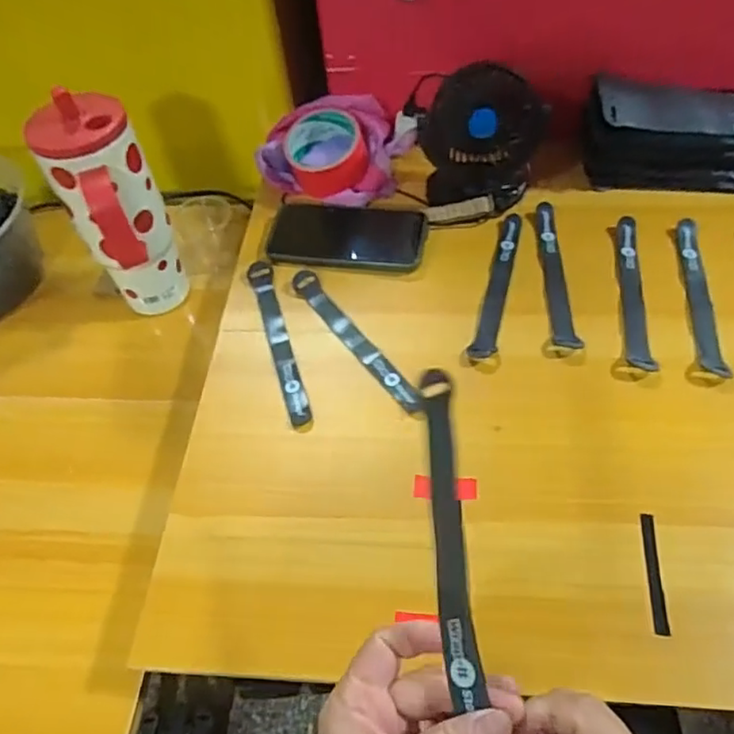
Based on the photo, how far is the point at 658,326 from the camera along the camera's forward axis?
0.558m

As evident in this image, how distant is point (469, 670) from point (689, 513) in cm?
25.8

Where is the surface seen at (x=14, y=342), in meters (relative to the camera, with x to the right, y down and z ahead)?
(-0.367, -0.025, 0.635)

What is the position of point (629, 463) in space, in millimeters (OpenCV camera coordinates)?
(207, 76, 481)

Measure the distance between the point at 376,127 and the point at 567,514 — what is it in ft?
1.613

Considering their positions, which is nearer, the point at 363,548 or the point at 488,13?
the point at 363,548

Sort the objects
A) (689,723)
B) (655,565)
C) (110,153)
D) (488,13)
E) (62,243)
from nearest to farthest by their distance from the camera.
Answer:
(655,565) → (110,153) → (488,13) → (62,243) → (689,723)

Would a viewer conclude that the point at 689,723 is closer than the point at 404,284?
No

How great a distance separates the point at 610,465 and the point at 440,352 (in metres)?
0.173

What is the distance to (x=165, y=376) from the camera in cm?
65.9

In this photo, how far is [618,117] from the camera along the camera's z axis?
0.622 metres

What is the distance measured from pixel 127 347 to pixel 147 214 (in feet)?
0.525

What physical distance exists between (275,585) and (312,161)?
1.593 ft

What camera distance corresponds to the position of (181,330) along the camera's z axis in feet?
2.280

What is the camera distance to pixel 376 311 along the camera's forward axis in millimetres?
597

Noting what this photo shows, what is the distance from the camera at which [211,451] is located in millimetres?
512

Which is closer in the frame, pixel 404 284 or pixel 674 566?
pixel 674 566

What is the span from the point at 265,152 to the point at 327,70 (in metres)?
0.128

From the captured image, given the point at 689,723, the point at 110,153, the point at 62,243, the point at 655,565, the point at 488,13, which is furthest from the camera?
the point at 689,723

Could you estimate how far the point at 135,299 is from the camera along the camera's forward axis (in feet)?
2.151

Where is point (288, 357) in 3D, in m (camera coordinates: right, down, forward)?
(-0.073, -0.009, 0.569)

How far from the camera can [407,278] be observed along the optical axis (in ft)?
2.022

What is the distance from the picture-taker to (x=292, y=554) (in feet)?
1.537
